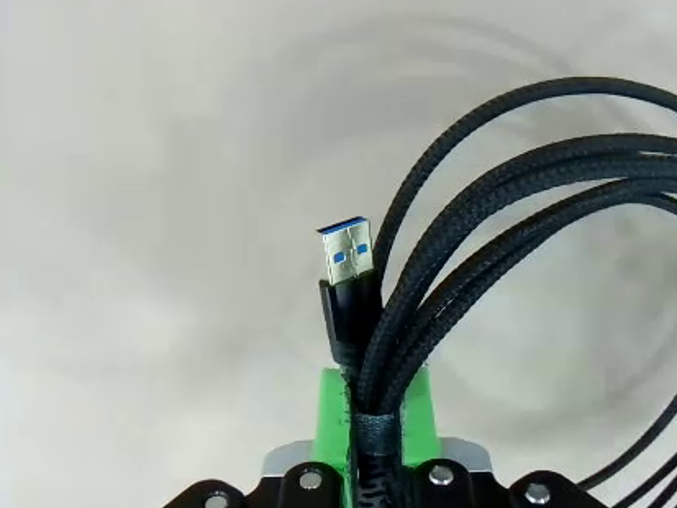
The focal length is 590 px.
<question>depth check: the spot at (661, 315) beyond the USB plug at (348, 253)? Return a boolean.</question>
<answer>true</answer>
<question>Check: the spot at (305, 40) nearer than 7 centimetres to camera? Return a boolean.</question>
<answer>false</answer>
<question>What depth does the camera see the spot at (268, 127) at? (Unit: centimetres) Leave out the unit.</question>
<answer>18.1</answer>
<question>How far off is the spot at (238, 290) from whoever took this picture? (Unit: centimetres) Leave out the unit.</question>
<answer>19.9</answer>
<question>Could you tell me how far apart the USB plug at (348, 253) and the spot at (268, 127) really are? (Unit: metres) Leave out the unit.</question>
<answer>0.064</answer>
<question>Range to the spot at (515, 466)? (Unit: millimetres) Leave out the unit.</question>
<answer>219</answer>
